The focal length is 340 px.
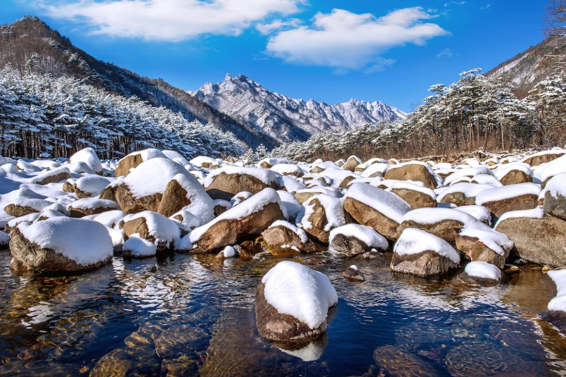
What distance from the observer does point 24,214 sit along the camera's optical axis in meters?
15.3

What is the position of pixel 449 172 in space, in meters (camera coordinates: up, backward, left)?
(1.14, -23.95, -11.76)

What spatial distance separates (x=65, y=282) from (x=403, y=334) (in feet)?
26.6

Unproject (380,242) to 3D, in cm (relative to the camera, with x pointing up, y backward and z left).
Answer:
(-189, -1193, -344)

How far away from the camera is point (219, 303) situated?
24.1 ft

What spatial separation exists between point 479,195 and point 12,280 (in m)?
15.8

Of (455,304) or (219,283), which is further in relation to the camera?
(219,283)

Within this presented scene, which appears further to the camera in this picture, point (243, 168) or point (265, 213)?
point (243, 168)

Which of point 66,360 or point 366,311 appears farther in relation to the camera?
point 366,311

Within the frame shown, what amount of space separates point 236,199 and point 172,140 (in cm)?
5450

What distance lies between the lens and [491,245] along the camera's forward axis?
373 inches

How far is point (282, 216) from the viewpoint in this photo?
528 inches

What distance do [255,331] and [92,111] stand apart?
52.7m

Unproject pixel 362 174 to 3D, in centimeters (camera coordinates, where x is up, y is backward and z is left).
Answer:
(95, -2333, -551)

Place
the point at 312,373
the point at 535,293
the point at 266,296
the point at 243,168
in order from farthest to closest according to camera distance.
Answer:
the point at 243,168, the point at 535,293, the point at 266,296, the point at 312,373

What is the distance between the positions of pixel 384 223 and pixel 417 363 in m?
8.18

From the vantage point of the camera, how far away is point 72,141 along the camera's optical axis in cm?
4938

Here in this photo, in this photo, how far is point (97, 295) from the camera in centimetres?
778

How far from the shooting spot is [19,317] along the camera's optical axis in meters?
6.44

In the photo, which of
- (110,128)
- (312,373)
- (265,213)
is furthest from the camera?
(110,128)

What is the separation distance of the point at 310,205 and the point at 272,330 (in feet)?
29.3

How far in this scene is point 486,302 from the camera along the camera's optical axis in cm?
725

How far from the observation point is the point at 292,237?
12.4 meters
